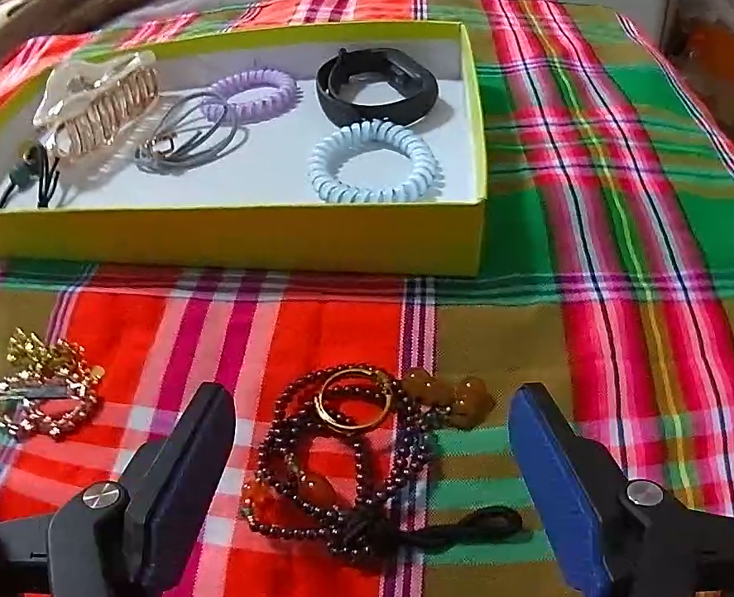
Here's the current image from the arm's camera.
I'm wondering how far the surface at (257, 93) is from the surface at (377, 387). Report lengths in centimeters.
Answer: around 19.2 centimetres
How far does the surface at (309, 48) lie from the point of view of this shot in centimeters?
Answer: around 25.9 centimetres
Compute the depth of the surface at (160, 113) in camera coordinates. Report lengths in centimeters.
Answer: around 26.2 centimetres
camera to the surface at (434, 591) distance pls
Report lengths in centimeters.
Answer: around 11.4 centimetres
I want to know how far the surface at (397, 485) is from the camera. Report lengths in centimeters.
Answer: around 13.2 centimetres
